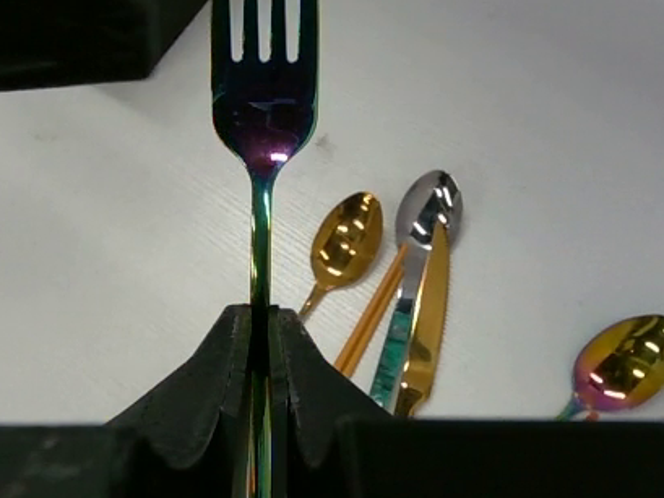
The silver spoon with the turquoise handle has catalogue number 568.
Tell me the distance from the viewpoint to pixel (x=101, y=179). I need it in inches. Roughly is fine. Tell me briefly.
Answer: I'd estimate 19 inches.
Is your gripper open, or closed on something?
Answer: closed on a fork
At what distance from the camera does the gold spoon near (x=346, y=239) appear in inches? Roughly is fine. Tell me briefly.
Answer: It's about 16 inches away.
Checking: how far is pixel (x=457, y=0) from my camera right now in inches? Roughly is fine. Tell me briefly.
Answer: 20 inches from the camera.
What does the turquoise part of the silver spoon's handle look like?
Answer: marbled, stone-like pattern
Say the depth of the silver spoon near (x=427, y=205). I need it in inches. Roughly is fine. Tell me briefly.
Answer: Maybe 17 inches.
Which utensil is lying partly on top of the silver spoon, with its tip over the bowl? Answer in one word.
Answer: knife
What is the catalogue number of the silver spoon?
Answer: 568
